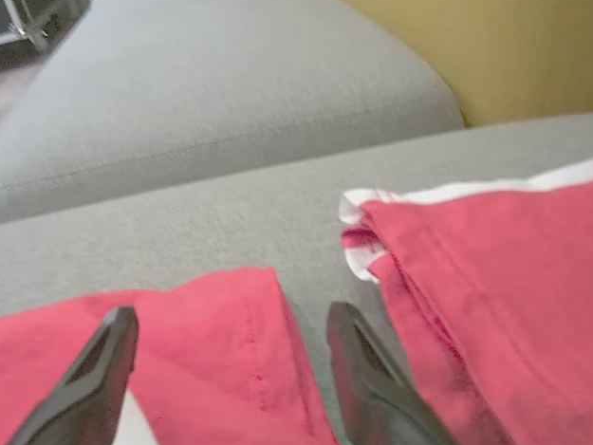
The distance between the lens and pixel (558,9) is 44.8 cm.
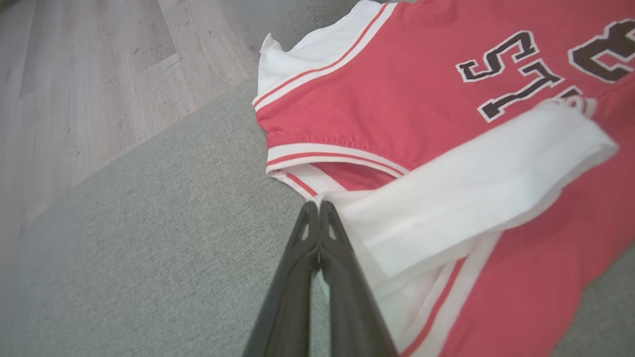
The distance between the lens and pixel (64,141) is 79.1 cm.
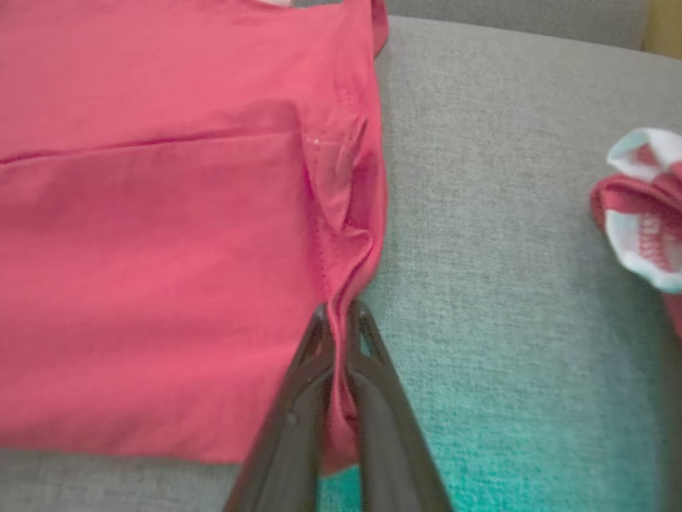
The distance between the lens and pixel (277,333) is 10.0 cm.
